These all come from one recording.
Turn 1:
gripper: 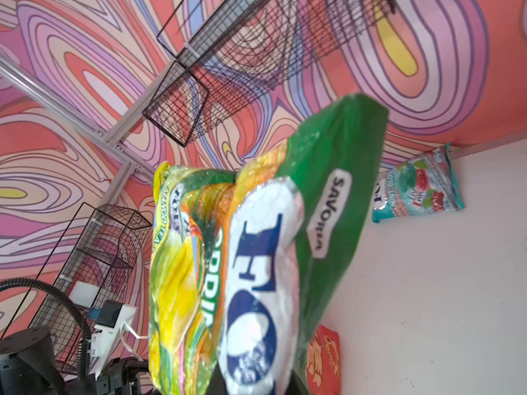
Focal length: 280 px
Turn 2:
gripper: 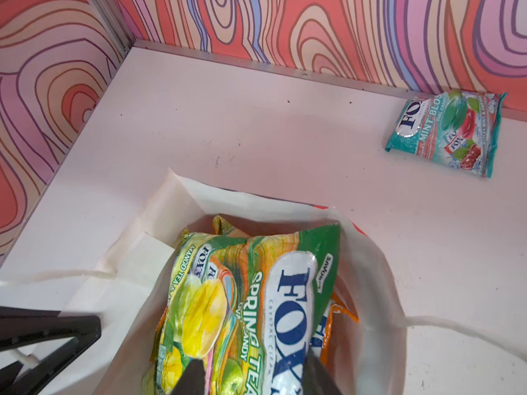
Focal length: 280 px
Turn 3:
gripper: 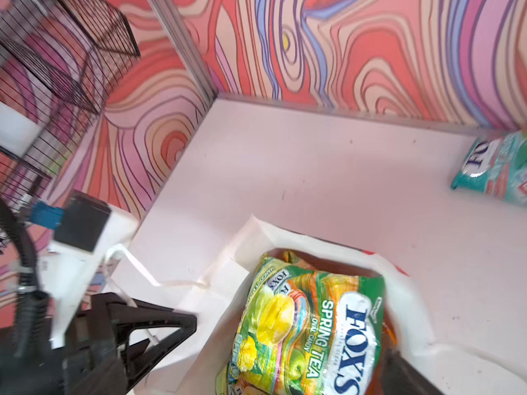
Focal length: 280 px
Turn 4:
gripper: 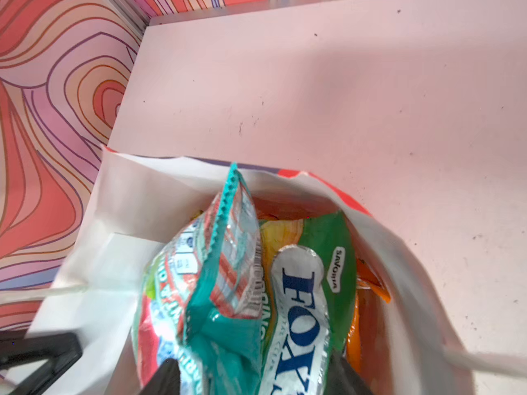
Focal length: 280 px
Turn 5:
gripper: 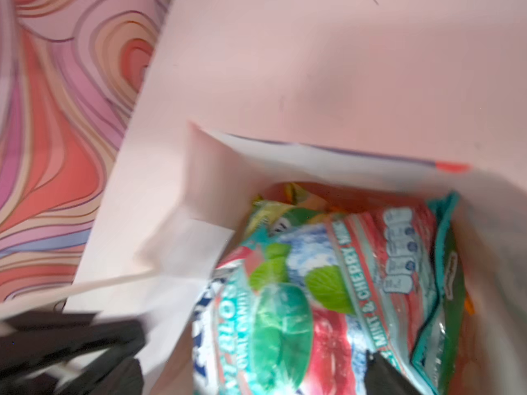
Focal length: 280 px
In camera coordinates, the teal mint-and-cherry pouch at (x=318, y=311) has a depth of 127 millimetres.
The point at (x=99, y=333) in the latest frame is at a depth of 127 millimetres.
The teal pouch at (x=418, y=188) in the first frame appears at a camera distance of 535 millimetres.
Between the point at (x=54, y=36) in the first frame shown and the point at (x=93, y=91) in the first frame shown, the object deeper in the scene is the point at (x=93, y=91) in the first frame shown.
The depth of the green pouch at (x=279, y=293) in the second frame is 160 millimetres.
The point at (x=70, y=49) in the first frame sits 632 millimetres from the camera.
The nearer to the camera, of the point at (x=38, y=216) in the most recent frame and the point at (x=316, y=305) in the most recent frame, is the point at (x=316, y=305) in the most recent frame.
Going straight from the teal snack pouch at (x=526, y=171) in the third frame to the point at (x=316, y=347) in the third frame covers 418 millimetres.
